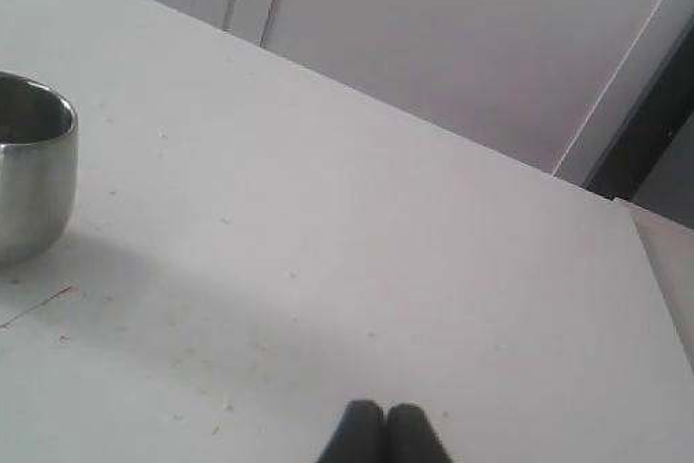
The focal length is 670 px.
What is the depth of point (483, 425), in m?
0.39
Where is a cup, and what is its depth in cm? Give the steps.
Location: (4, 165)
Edges: (13, 74), (13, 262)
Apparent span = 262 - 74 = 188 px
Real span ≈ 9.2 cm
Depth = focal length × real span / apparent span = 670 × 9.2 / 188 = 32.8 cm
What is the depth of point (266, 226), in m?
0.47
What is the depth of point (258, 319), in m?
0.39
